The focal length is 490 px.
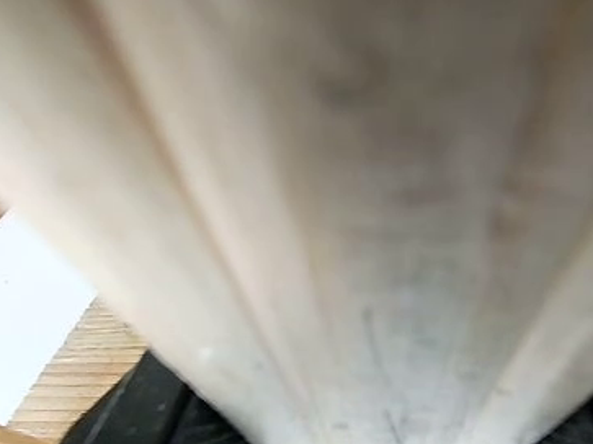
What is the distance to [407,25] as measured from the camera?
0.034 metres

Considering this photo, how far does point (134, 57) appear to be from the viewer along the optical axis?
40 mm

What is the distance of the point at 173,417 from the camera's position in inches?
2.44

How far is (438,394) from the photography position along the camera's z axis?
0.058 m

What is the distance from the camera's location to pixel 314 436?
0.221ft

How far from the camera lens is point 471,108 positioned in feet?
0.119

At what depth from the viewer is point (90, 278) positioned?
0.056 metres

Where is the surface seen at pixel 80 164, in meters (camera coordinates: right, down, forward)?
(-0.018, -0.005, 0.046)

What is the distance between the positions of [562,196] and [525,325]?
1.7cm

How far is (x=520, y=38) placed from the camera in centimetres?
3.4

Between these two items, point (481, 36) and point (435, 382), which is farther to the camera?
point (435, 382)

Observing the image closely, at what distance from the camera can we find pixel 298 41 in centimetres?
3.6

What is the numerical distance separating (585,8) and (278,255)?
0.104 ft

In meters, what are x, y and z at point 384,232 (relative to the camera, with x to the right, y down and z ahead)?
(0.008, 0.001, 0.044)

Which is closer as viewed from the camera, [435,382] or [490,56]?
[490,56]

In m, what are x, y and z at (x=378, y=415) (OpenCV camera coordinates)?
(0.011, 0.025, 0.062)

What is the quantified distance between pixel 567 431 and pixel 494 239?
36mm

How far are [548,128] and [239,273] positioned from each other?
1.23 inches

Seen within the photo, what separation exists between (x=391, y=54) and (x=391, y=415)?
46mm
